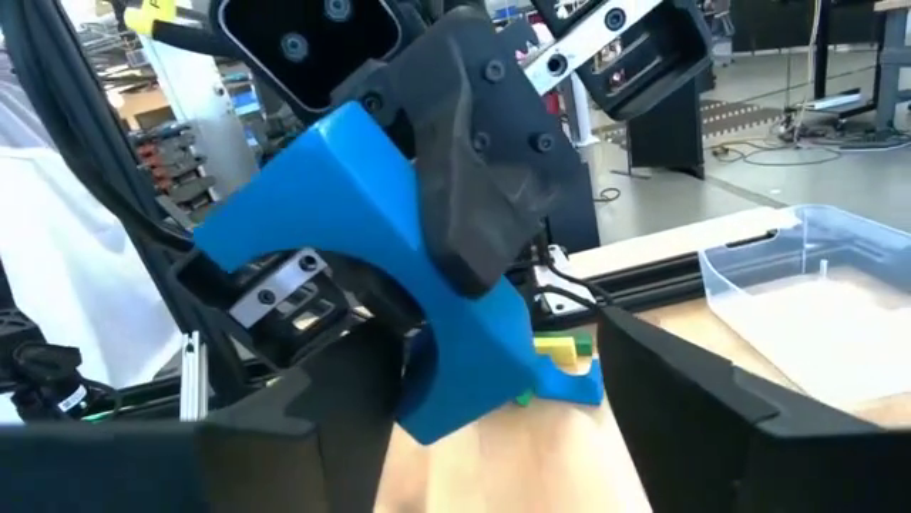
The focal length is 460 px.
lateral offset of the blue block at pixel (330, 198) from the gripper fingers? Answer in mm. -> 31 millimetres to the left
